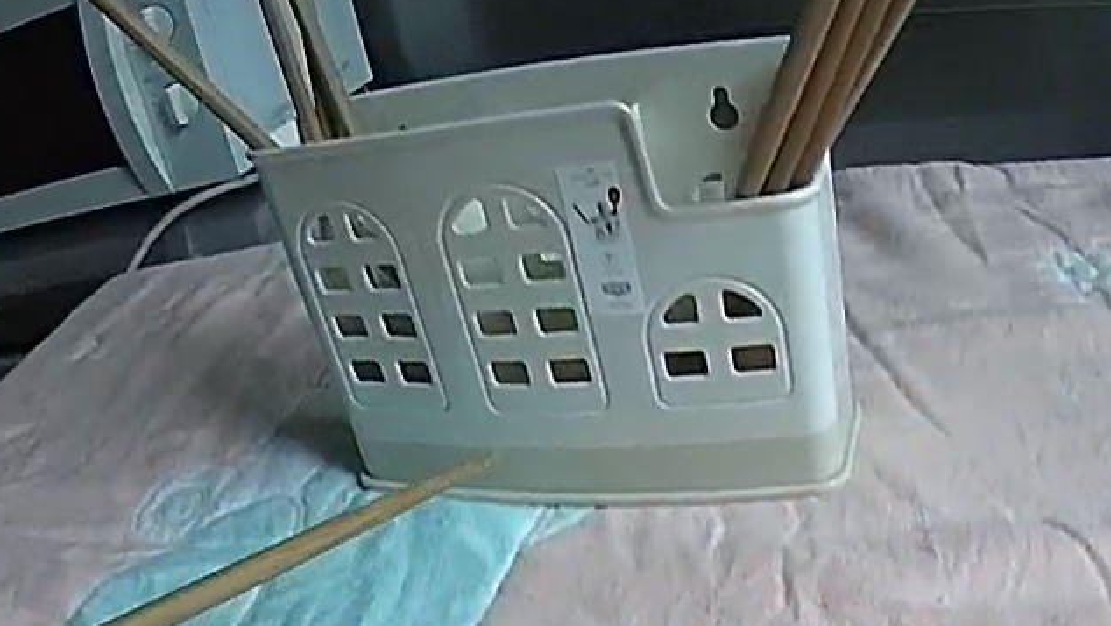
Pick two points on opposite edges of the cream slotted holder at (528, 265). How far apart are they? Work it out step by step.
True size ~ 15.7 cm
Edges: (532, 65), (582, 501)
Size in pixels = sqrt((582 - 532)**2 + (501 - 65)**2) = 439 px
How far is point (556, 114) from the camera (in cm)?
30.3
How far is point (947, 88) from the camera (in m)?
0.782
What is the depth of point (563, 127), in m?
0.306
